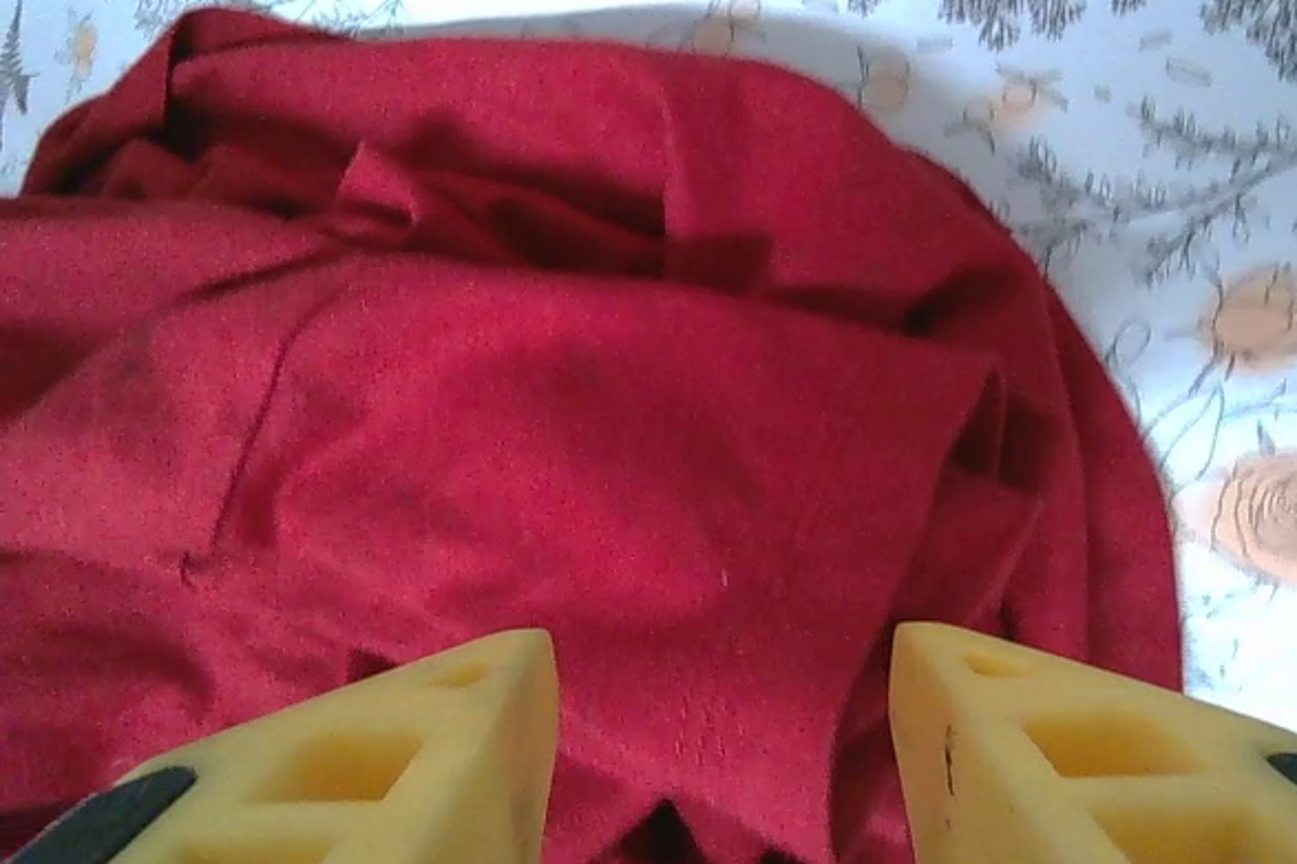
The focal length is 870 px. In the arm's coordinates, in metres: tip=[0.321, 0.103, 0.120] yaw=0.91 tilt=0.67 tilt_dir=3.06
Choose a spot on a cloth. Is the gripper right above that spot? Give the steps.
Cloth: pixel (409, 348)
Spot straight below the gripper: (847, 587)
Offset right in the picture ≈ -0.091 m
Offset up in the picture ≈ 0.044 m
Picture right, in the arm's axes = (cos(yaw), sin(yaw)) = (cos(0.91), sin(0.91)) = (0.614, 0.790)
Picture up, in the arm's axes = (-sin(yaw), cos(yaw)) = (-0.790, 0.614)
Move = offset right × picture right + offset up × picture up = -0.091 × (0.614, 0.790) + 0.044 × (-0.790, 0.614) = (-0.091, -0.045) m
Target = tip + move = (0.321, 0.103) + (-0.091, -0.045) = (0.230, 0.058) m
Distance to move = √((-0.091)² + (-0.045)²) = 0.102 m
Lined up (within 0.02 m)? 0.102 ≥ 0.02, so no
